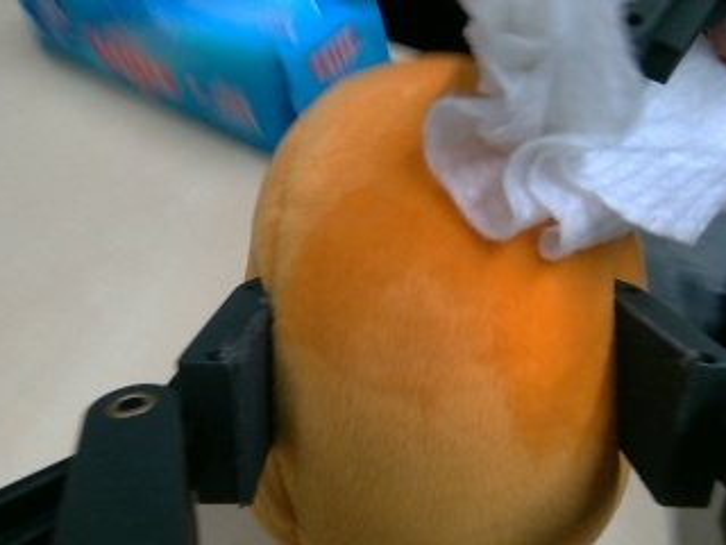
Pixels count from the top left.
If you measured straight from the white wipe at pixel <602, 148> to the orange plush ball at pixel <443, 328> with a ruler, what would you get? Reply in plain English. 3.8 centimetres or so.
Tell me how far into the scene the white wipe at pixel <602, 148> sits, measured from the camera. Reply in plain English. The depth is 7.5 centimetres.
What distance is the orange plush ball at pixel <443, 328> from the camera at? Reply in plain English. Its depth is about 7.2 centimetres.
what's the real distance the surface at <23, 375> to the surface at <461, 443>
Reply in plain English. Approximately 18.0 centimetres.
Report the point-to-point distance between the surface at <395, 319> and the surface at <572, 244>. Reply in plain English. 3.0 centimetres
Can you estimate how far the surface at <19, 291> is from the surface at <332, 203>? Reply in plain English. About 18.9 centimetres apart.
